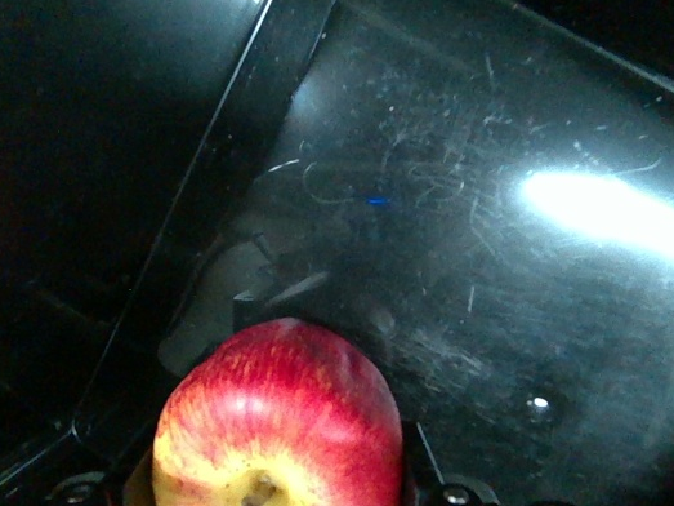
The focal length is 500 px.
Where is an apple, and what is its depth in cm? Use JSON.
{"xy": [276, 452], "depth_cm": 12.6}
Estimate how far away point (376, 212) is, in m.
0.17
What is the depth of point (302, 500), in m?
0.13
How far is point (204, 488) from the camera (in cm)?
13.0
